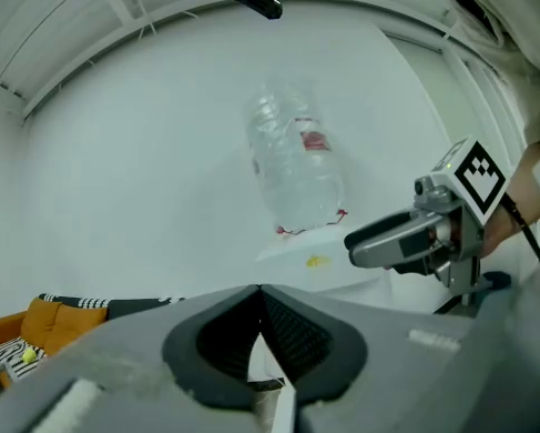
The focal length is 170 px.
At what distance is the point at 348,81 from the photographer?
761 mm

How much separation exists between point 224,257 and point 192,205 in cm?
26.8

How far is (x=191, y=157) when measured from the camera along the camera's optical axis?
0.70 metres

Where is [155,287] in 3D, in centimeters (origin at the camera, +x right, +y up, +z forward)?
(-53.2, -35.0, 67.0)

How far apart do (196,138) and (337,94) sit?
78.8 cm

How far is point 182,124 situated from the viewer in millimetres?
702

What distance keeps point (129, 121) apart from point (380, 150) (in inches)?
55.78

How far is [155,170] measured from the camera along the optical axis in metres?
0.69

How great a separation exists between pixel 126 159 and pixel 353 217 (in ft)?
3.88

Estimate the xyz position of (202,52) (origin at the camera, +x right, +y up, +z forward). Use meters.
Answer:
(-0.407, 1.032, 0.715)

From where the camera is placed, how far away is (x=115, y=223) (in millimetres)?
661

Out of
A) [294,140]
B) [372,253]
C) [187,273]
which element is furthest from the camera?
[187,273]

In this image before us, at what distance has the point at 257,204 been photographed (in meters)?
0.71

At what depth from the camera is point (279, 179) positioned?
16.78 inches

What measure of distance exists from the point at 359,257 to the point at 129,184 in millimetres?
977

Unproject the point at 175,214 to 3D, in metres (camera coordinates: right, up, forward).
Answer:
(-0.426, 0.001, 0.690)

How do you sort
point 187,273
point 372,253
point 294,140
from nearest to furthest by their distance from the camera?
point 372,253 → point 294,140 → point 187,273

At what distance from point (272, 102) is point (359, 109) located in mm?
646

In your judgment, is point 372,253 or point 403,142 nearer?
point 372,253

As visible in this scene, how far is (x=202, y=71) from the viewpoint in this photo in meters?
0.71

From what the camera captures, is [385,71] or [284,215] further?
[385,71]

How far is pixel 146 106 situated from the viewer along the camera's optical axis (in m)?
0.69

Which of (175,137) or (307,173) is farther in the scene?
(175,137)
